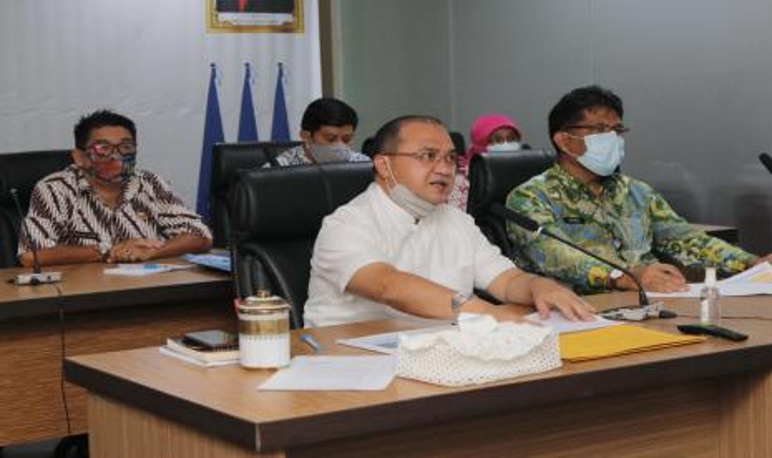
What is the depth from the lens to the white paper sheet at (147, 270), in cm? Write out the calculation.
Opposite edges: (103, 271), (191, 267)
Real size across the line of sight ≈ 26.9 cm
Size in the image = √((191 - 103)² + (271 - 267)²) = 88 px
Focal length ≈ 1330 px
Depth = focal length · real size / size in the image = 1330 · 26.9 / 88 = 406.6 cm
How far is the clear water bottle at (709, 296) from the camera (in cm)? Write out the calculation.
Opposite edges: (709, 267), (708, 325)
Real size across the line of sight ≈ 12.1 cm
Size in the image = √((709 - 708)² + (325 - 267)²) = 58 px
Depth = focal length · real size / size in the image = 1330 · 12.1 / 58 = 277.5 cm
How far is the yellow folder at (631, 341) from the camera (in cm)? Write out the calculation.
Opposite edges: (561, 359), (702, 337)
Real size across the line of sight ≈ 26.9 cm
Size in the image = √((702 - 561)² + (359 - 337)²) = 143 px
Depth = focal length · real size / size in the image = 1330 · 26.9 / 143 = 250.2 cm
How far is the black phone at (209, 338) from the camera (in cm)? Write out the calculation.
Opposite edges: (181, 340), (237, 340)
Real size across the line of sight ≈ 10.6 cm
Size in the image = 237 - 181 = 56 px
Depth = focal length · real size / size in the image = 1330 · 10.6 / 56 = 251.8 cm
